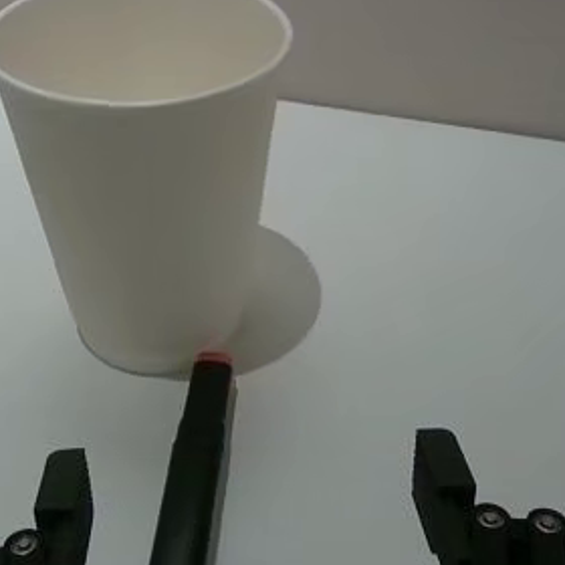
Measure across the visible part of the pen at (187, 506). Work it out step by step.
Actual size ~ 1.6 cm
Opposite edges: (163, 501), (220, 513)
Size in the image = sqrt((220 - 163)**2 + (513 - 501)**2) = 58 px
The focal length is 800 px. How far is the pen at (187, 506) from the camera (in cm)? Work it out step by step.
Distance = focal length * actual size / size in the image = 800 * 1.6 / 58 = 22.1 cm
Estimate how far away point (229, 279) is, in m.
0.255
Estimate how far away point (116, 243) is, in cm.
22.7
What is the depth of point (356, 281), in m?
0.312
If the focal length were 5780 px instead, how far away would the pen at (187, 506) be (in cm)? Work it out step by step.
Distance = focal length * actual size / size in the image = 5780 * 1.6 / 58 = 159.4 cm
